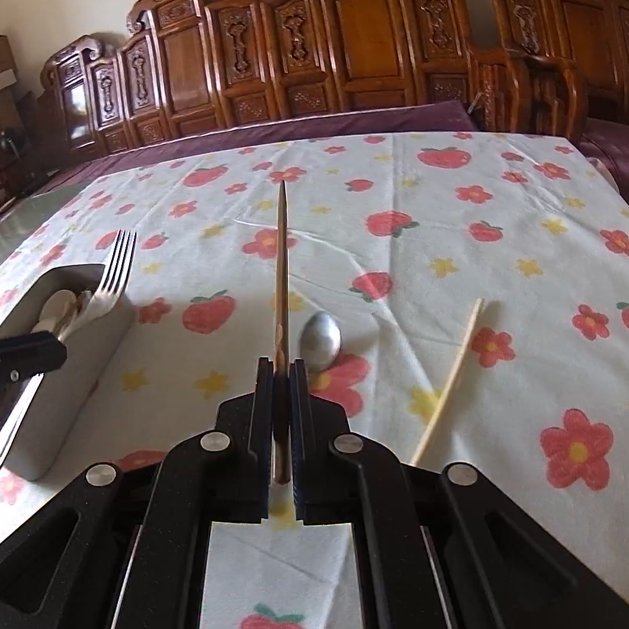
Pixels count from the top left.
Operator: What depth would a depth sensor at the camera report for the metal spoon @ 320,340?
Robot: 25.2 centimeters.
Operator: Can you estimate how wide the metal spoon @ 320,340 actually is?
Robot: 2.9 centimeters.
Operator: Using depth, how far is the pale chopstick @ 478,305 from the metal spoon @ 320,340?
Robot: 12.3 centimeters.
